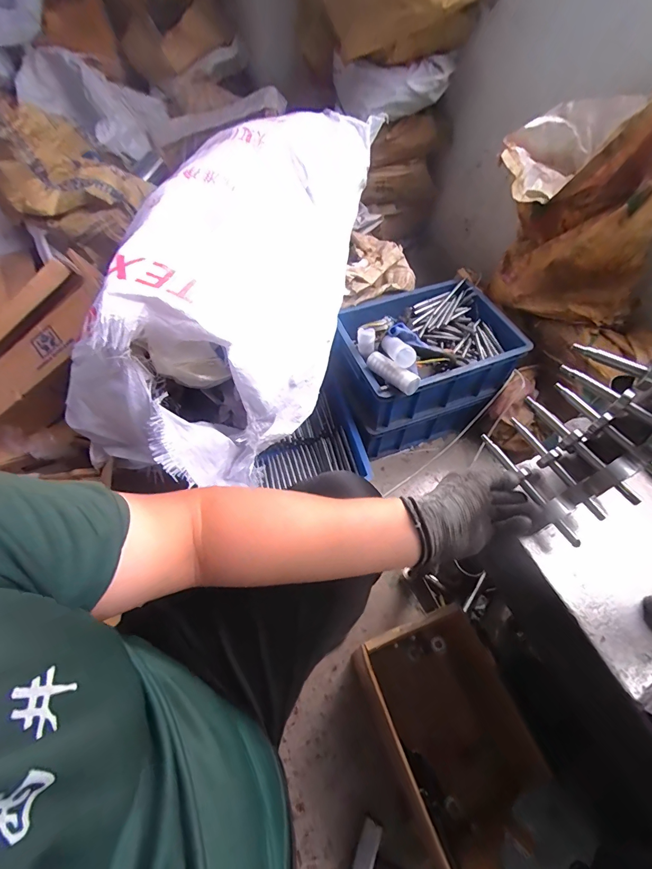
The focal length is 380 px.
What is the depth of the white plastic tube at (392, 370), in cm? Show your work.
Edge pixels: (366, 359), (417, 388)
Real span ≈ 12.4 cm
Span in the image = √((417 - 366)² + (388 - 359)²) = 59 px
Distance = focal length × real span / span in the image = 380 × 12.4 / 59 = 79.9 cm
